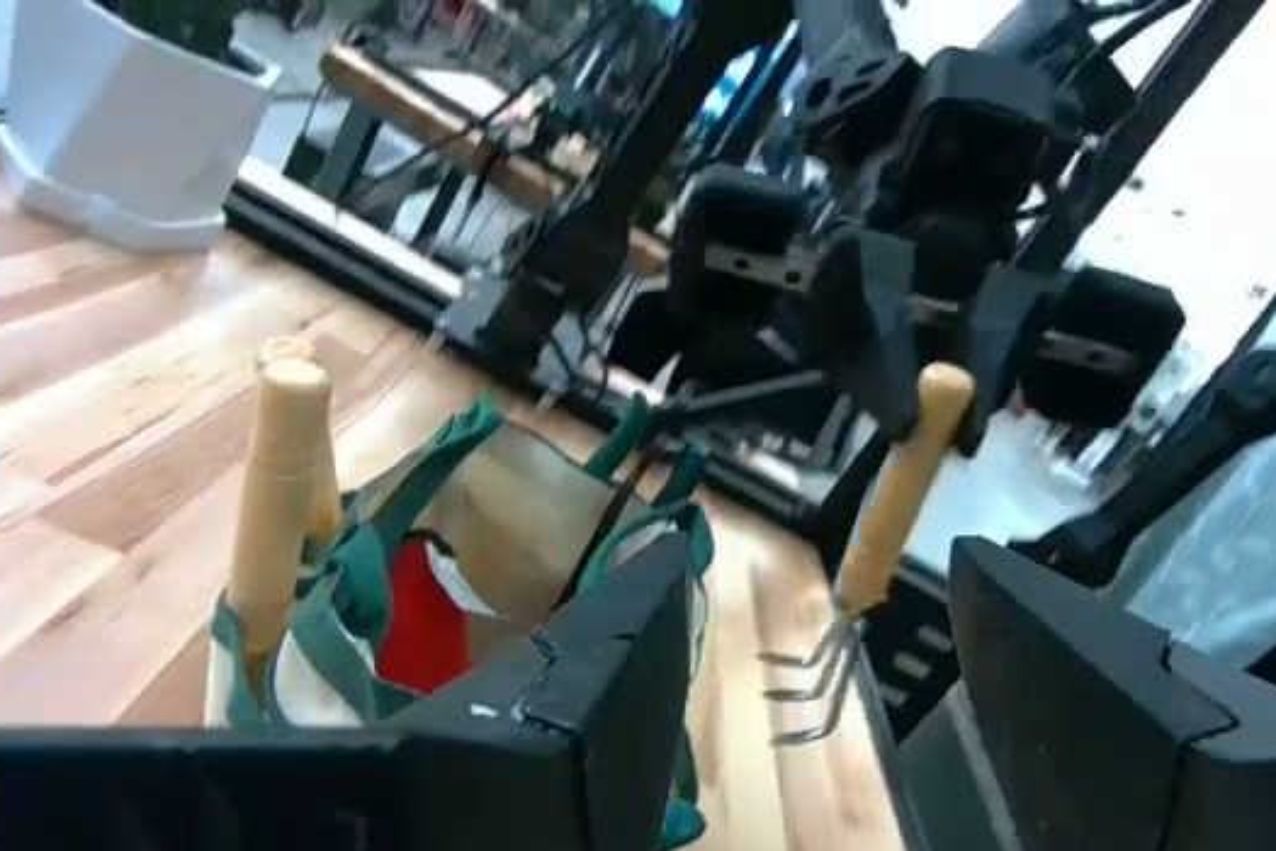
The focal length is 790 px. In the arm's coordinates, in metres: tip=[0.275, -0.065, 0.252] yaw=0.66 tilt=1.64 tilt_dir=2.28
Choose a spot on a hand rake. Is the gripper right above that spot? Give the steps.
Hand rake: pixel (871, 565)
Where the gripper would land: below the picture
Offset right in the picture ≈ 0.064 m
Offset up in the picture ≈ 0.152 m
Picture right, in the arm's axes = (cos(yaw), sin(yaw)) = (cos(0.66), sin(0.66)) = (0.790, 0.613)
Picture up, in the arm's axes = (-sin(yaw), cos(yaw)) = (-0.613, 0.790)
Move = offset right · picture right + offset up · picture up = 0.064 · (0.790, 0.613) + 0.152 · (-0.613, 0.790) = (-0.043, 0.159) m
Goal = tip + move = (0.275, -0.065) + (-0.043, 0.159) = (0.232, 0.094) m
Length of the move = √((-0.043)² + 0.159²) = 0.165 m
Lined up (within 0.02 m)? 0.165 ≥ 0.02, so no
